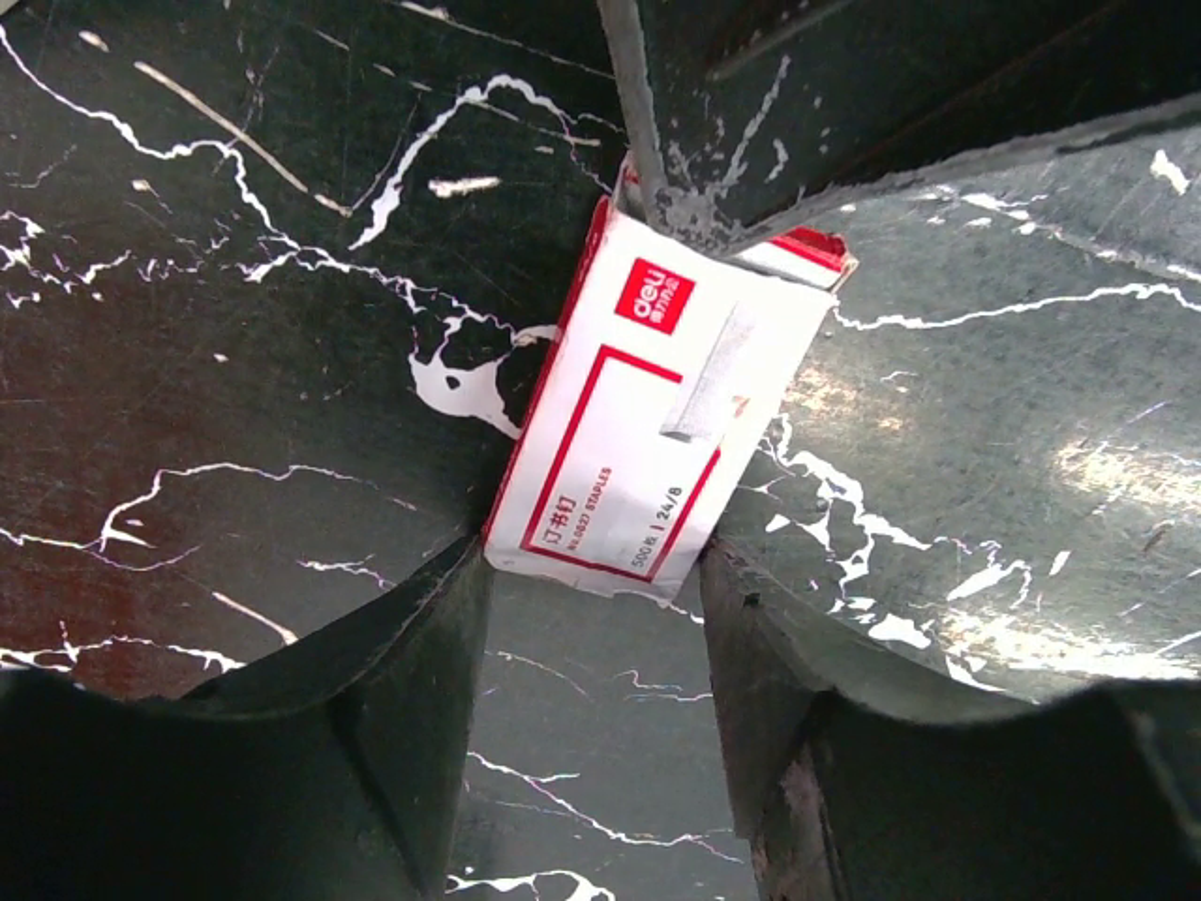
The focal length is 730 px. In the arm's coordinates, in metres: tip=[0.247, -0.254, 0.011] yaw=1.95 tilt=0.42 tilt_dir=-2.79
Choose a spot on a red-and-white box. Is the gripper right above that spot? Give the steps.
Red-and-white box: pixel (682, 346)
Spot straight below the gripper: (593, 552)
Gap right in the image ≈ 0.014 m
Gap up in the image ≈ 0.047 m
Image right, in the arm's axes = (cos(yaw), sin(yaw)) = (cos(1.95), sin(1.95)) = (-0.370, 0.929)
Image up, in the arm's axes = (-sin(yaw), cos(yaw)) = (-0.929, -0.370)
Move = gap right * image right + gap up * image up = 0.014 * (-0.370, 0.929) + 0.047 * (-0.929, -0.370) = (-0.049, -0.004) m
Target = tip + move = (0.247, -0.254) + (-0.049, -0.004) = (0.198, -0.258) m
Distance to move = sqrt((-0.049)^2 + (-0.004)^2) = 0.049 m
Lined up (within 0.02 m)? 0.049 >= 0.02, so no
